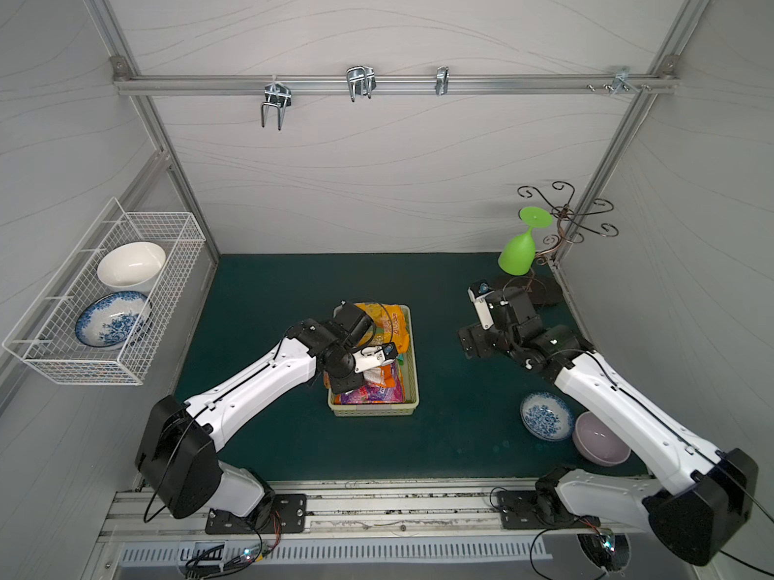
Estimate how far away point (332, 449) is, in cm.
86.5
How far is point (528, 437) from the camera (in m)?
0.836
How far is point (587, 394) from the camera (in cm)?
49.3
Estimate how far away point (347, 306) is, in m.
0.661
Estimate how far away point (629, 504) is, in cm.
50.1
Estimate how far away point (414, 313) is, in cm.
99.5
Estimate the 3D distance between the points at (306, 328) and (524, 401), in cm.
59.1
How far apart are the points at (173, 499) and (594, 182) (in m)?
1.214
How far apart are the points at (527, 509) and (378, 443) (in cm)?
34.0
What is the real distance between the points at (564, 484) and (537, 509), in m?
0.147
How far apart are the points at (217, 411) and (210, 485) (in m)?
0.089
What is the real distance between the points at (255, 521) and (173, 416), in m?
0.354
